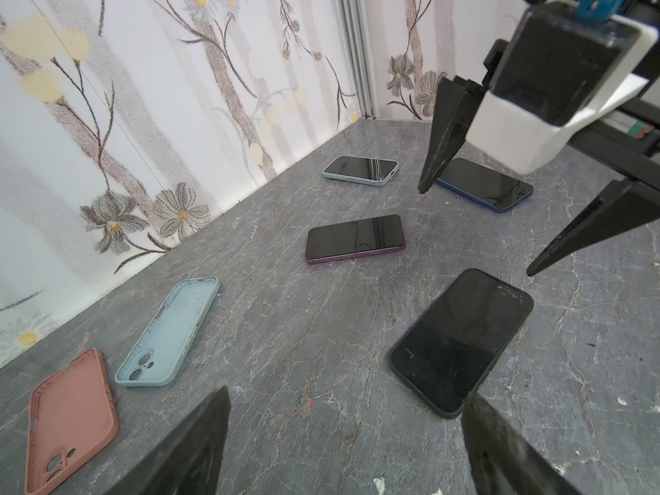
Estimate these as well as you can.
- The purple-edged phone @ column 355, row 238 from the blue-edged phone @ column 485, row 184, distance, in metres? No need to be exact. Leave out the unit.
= 0.22
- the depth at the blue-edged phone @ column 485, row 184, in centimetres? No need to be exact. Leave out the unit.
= 42
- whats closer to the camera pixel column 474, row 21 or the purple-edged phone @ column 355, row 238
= purple-edged phone @ column 355, row 238
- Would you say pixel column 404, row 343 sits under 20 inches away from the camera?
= Yep
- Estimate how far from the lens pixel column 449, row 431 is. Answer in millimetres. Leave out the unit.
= 220
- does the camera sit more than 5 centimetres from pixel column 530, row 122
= Yep
